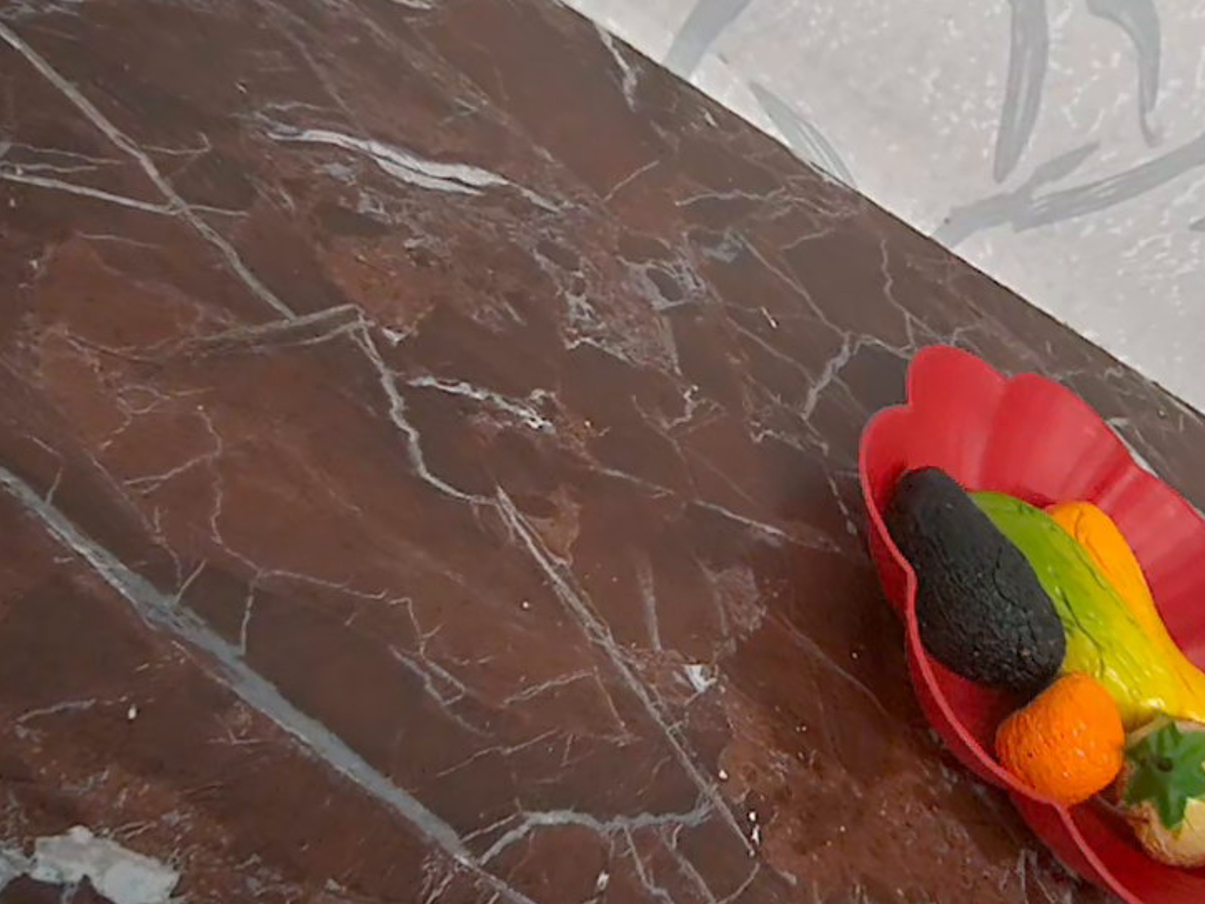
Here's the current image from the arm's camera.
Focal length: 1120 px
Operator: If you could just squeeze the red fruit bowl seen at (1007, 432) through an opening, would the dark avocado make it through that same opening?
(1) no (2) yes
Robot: (2) yes
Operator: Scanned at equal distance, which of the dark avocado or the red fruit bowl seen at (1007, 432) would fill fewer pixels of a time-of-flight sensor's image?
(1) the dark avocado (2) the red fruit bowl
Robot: (1) the dark avocado
